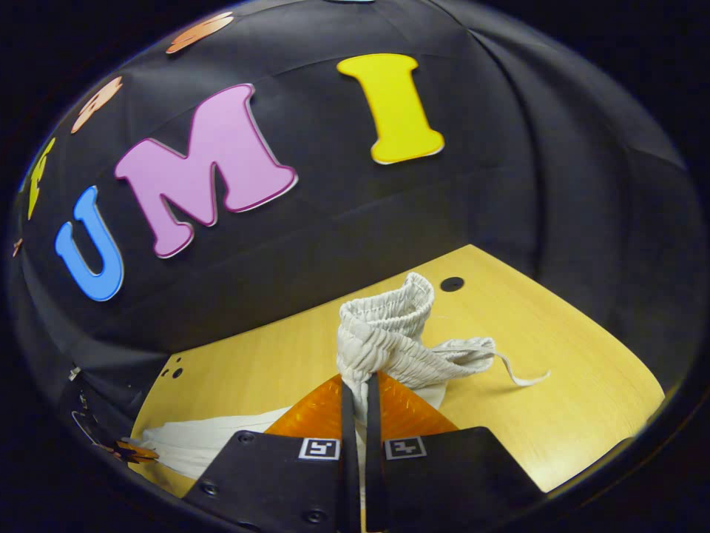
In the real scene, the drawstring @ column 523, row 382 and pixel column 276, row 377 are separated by 41.6 cm, point to point.
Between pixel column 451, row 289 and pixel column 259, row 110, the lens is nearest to pixel column 259, row 110.
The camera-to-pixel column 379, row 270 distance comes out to 56.9 cm.
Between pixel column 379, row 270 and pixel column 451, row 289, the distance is 18.3 cm.
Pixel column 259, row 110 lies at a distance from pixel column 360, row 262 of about 43.2 cm.
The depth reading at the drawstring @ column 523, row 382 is 20.5 cm.
